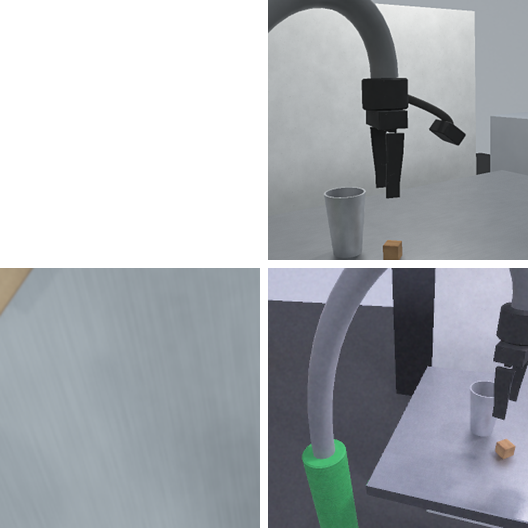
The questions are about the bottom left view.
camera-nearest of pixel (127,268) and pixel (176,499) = pixel (127,268)
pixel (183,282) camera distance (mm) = 229
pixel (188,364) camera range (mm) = 249
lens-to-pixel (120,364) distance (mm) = 246
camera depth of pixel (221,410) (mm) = 262
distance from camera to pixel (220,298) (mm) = 234
